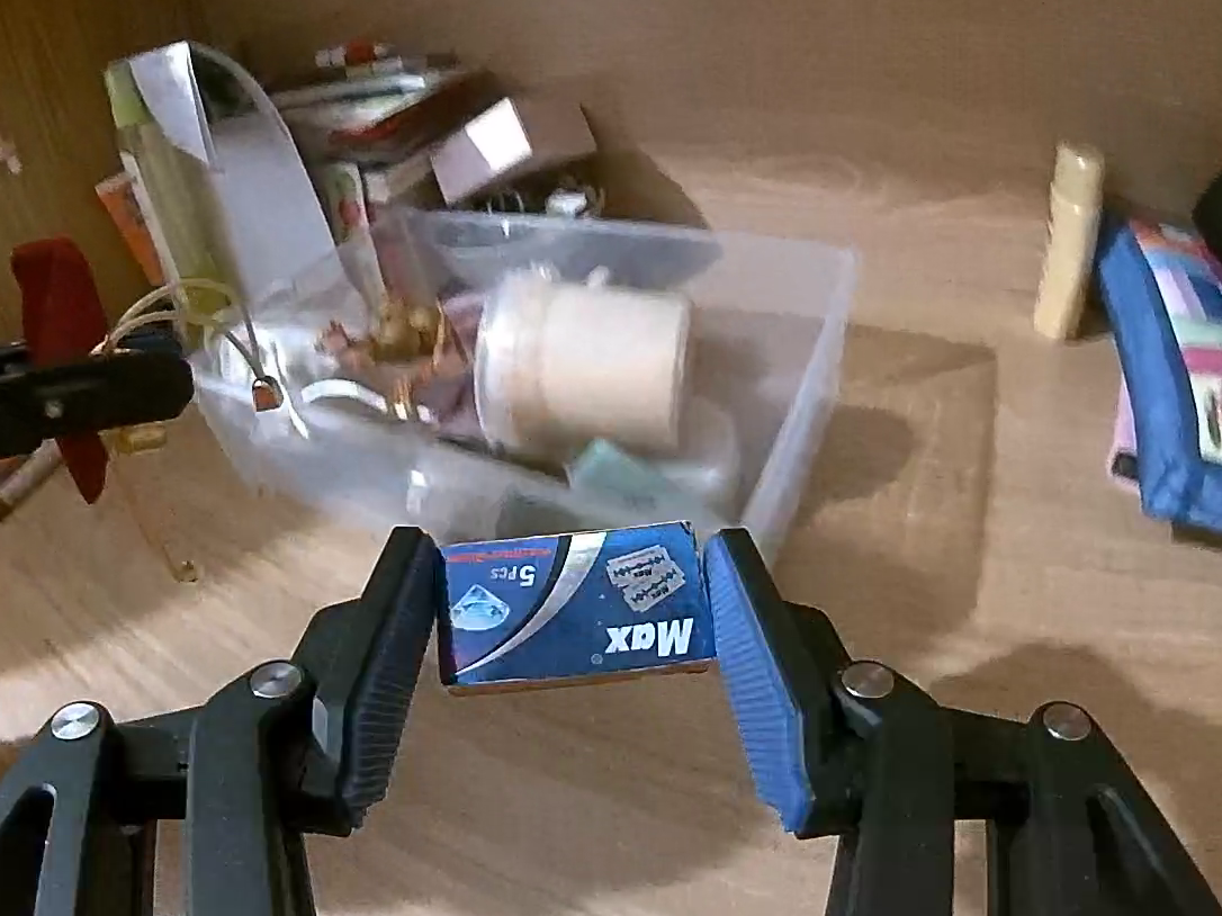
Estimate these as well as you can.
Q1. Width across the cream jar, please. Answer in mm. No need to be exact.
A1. 69 mm

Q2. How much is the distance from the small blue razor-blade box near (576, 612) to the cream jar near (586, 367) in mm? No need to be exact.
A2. 118 mm

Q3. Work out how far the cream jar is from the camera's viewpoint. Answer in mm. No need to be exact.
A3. 223 mm

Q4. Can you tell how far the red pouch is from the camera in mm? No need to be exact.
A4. 150 mm

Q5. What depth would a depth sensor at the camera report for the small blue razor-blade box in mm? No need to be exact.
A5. 113 mm

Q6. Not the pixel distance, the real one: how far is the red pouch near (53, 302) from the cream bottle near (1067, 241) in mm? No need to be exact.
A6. 397 mm

